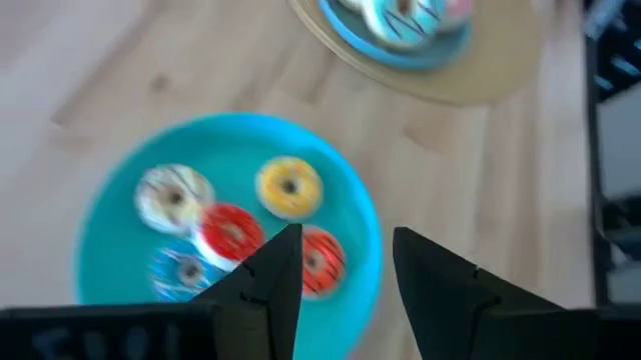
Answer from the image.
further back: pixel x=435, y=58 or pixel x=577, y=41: pixel x=577, y=41
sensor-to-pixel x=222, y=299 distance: 5.9 centimetres
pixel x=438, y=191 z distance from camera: 30.3 centimetres
